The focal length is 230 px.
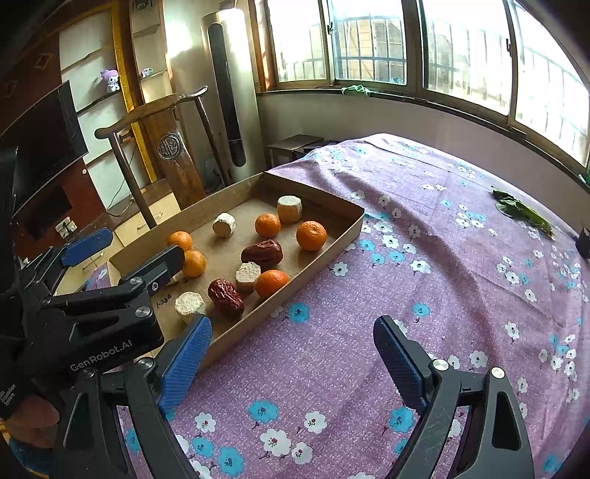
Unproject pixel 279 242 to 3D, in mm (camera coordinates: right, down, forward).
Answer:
(-16, -15, 298)

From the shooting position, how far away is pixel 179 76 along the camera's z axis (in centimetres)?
130.0

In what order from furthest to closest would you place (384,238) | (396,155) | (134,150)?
(134,150) → (396,155) → (384,238)

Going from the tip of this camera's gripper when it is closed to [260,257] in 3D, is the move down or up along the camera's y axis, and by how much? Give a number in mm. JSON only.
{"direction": "up", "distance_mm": 34}

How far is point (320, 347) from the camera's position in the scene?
0.19 metres

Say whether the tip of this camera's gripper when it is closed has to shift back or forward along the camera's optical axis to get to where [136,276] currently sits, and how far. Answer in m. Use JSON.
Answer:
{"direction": "back", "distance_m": 0.026}

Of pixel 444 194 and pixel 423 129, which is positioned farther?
pixel 423 129

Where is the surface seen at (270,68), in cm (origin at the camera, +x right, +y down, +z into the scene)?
(-19.2, -168.1, 152.8)

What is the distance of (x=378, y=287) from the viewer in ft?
0.78

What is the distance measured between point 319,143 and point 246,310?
152.2 cm

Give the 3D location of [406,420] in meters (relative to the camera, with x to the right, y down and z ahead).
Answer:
(0.094, 0.137, 0.131)

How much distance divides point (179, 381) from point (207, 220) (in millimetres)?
308

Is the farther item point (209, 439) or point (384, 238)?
point (384, 238)

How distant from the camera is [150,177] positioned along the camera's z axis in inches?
64.72

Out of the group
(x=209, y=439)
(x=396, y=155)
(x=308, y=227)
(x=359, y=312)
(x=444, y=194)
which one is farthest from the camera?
(x=396, y=155)

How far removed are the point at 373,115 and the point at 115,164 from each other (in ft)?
6.77

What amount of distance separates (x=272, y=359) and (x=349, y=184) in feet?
1.08

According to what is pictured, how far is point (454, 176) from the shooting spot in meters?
0.42

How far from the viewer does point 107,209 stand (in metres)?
1.52

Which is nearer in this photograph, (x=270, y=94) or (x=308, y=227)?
(x=308, y=227)

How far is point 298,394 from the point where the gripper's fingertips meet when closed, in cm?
8.9

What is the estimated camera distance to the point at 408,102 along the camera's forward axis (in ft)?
3.10

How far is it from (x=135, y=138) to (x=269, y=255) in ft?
6.48

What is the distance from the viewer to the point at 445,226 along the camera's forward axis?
295 mm

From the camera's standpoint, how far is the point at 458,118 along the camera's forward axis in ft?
2.56

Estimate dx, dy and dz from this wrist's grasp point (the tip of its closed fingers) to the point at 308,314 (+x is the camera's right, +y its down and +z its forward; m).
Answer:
(0.015, 0.024, 0.093)
